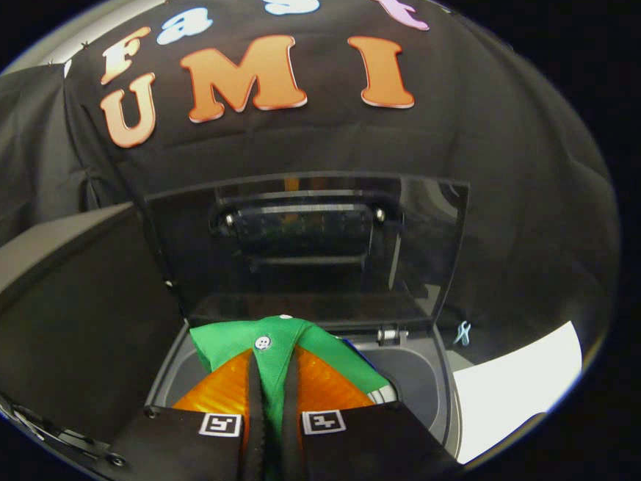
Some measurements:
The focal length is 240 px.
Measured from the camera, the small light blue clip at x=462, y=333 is 94.1 cm away.
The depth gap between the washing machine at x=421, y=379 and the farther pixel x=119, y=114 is 35.7 cm.
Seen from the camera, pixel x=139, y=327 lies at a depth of 27.0 cm.
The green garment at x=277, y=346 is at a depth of 12.8 cm.
